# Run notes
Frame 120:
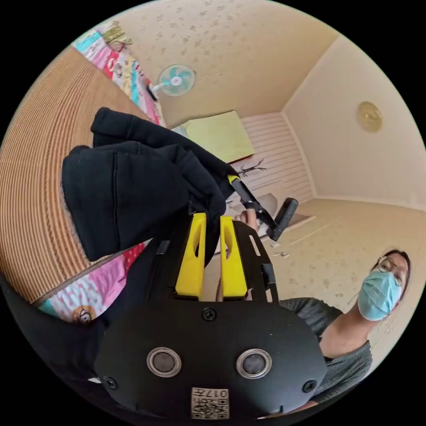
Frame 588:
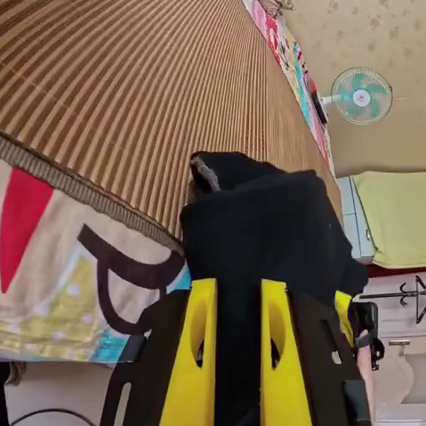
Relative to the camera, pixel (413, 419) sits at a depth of 1425 mm.
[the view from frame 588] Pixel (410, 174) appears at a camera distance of 2309 mm.
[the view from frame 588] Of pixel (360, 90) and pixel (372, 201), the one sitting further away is pixel (372, 201).
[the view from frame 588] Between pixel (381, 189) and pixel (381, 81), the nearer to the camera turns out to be pixel (381, 81).
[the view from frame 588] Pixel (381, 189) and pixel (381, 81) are 1363 mm apart.
